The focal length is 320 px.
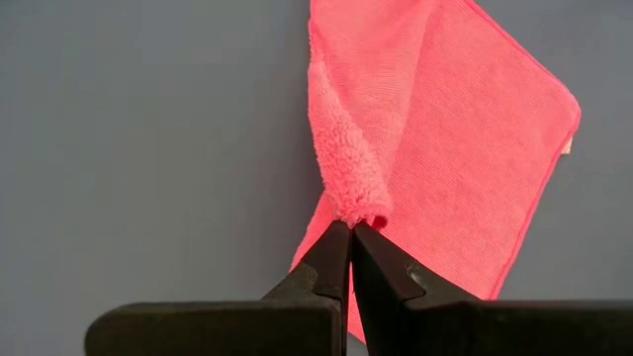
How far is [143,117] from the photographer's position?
0.740ft

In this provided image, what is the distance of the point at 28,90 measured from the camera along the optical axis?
210 millimetres

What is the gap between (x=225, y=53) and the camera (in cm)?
25.1

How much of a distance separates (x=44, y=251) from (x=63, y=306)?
0.116ft

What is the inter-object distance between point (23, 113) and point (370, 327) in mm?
256

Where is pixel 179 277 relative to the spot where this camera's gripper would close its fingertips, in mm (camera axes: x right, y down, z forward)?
(-102, 43, 99)

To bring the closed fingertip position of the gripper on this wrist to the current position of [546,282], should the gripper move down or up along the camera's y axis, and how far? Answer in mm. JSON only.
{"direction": "down", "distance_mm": 67}

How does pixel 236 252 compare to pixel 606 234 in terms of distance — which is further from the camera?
pixel 606 234

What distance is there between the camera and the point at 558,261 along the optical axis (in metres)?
0.280

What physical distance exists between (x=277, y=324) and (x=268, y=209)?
7.87 inches

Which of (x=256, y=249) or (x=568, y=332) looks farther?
(x=256, y=249)

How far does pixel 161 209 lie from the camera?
8.48 inches

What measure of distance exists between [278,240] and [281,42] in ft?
0.533

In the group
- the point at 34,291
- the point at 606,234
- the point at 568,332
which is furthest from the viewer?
the point at 606,234

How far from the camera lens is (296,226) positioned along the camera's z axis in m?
0.235

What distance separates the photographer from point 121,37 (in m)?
0.233

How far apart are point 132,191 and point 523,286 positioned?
31.2 cm

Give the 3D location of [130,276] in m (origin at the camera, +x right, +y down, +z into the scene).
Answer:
(-0.121, 0.060, 0.202)

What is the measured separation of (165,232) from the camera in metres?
0.213

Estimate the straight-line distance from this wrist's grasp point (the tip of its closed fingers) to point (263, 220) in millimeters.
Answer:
131

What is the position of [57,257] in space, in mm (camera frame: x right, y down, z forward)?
(-161, 46, 195)

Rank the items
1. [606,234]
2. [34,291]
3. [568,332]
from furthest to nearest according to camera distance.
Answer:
[606,234], [34,291], [568,332]

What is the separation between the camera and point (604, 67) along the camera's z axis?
332mm

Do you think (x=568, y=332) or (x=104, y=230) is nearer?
(x=568, y=332)

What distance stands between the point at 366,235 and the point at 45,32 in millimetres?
270

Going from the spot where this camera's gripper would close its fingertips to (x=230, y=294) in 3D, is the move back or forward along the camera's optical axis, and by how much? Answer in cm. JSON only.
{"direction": "forward", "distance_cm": 10.5}

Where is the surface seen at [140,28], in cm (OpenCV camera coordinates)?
(-13.4, -11.6, 23.9)
